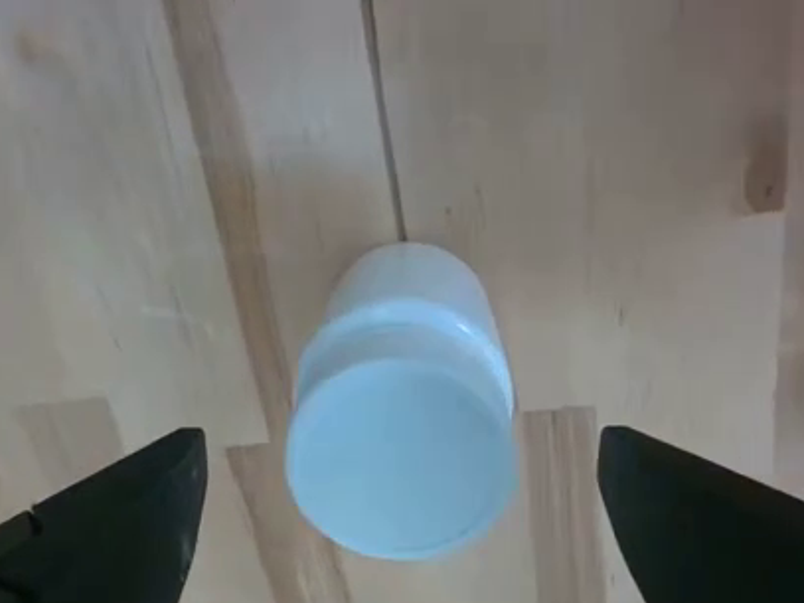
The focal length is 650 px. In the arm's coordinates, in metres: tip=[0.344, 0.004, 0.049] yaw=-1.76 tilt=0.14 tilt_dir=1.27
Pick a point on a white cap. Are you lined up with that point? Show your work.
White cap: at (398, 404)
Spot straight below the gripper: (420, 461)
Error right in the picture ≈ -0.004 m
Error up in the picture ≈ 0.016 m
Picture right, in the arm's axes = (cos(yaw), sin(yaw)) = (cos(-1.76), sin(-1.76)) = (-0.188, -0.982)
Picture up, in the arm's axes = (-sin(yaw), cos(yaw)) = (0.982, -0.188)
Move = error right × picture right + error up × picture up = -0.004 × (-0.188, -0.982) + 0.016 × (0.982, -0.188) = (0.016, 0.001) m
New position = tip + move = (0.344, 0.004) + (0.016, 0.001) = (0.360, 0.005) m
Distance to move = √(0.016² + 0.001²) = 0.016 m
Lined up (within 0.02 m)? 0.016 < 0.02, so yes
